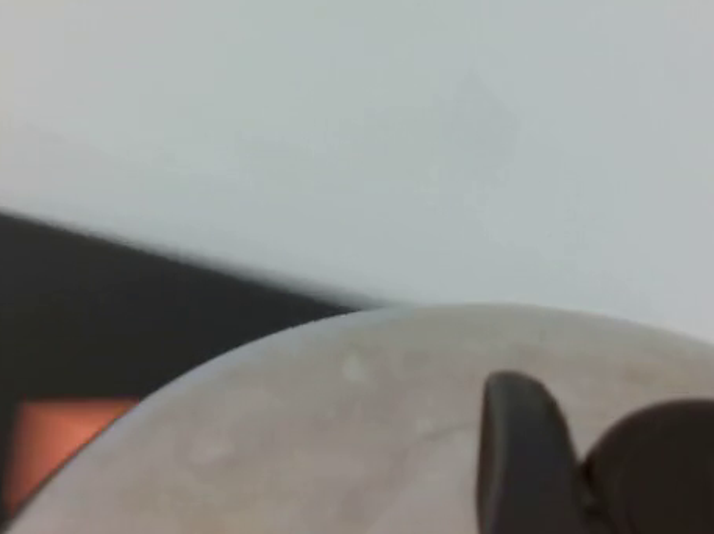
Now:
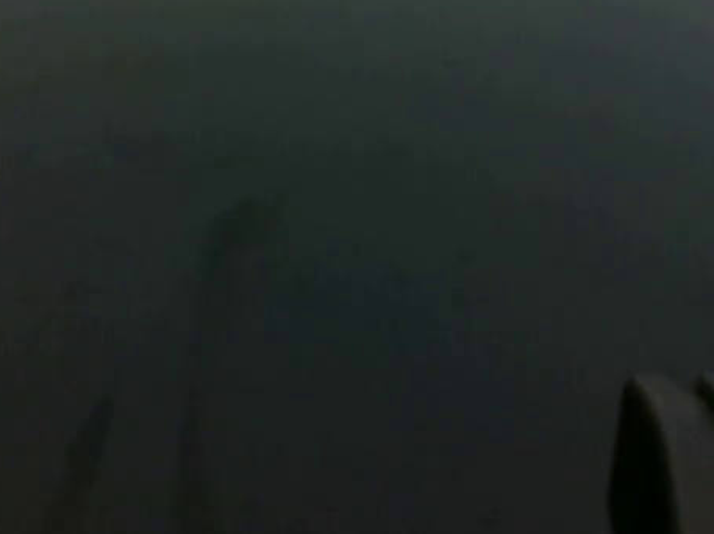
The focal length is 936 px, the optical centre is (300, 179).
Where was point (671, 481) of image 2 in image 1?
on the gripper
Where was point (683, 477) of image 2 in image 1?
on the gripper
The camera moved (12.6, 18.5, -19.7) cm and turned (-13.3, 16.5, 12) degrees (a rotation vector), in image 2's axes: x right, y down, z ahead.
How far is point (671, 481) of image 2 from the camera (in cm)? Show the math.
Match in image 1: it moves with the camera, so can't triangulate
Depth by eye: about 9.0 cm
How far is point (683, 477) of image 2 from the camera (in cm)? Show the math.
Match in image 1: it moves with the camera, so can't triangulate
Depth by eye: about 9.0 cm
